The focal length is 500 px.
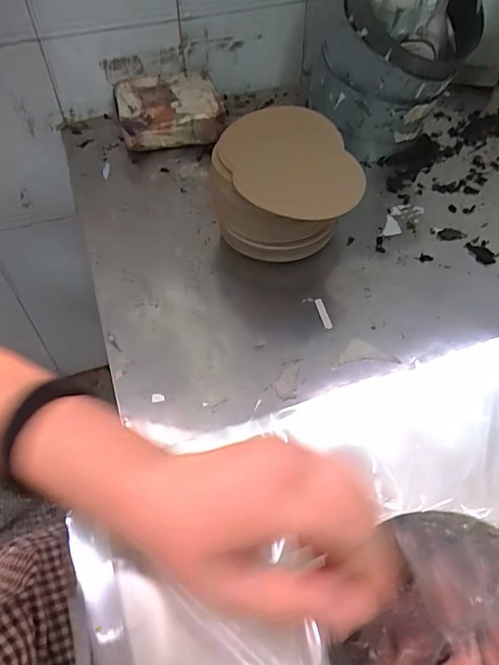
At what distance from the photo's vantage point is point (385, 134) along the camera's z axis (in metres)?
0.669

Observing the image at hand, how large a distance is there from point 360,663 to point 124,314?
0.382m

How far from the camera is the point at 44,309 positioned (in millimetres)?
952

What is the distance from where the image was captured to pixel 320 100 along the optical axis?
66.4 cm

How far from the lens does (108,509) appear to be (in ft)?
0.844

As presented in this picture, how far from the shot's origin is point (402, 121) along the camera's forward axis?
656 millimetres

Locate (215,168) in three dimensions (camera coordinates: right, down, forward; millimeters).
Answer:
(-38, -180, 549)

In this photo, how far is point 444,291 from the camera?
559 millimetres

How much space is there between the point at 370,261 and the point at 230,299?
6.89 inches

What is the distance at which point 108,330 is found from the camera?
533mm

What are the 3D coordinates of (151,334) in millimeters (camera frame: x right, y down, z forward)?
(-105, 2, 532)

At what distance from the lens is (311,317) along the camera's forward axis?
0.545m

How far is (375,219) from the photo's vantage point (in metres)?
0.635

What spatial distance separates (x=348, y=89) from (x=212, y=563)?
0.599 m

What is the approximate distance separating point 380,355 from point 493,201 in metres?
0.309

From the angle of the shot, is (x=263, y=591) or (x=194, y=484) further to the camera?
(x=194, y=484)

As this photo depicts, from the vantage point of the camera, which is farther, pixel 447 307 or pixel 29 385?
pixel 447 307

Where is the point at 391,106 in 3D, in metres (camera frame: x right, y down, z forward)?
(0.181, -0.288, 0.637)

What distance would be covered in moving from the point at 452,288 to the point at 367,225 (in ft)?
0.436

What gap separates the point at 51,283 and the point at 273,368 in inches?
23.38

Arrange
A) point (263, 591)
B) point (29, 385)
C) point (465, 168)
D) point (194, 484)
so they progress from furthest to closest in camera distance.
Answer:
point (465, 168) → point (29, 385) → point (194, 484) → point (263, 591)

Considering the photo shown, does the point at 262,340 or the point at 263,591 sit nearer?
the point at 263,591

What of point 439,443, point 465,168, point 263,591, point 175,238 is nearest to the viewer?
point 263,591
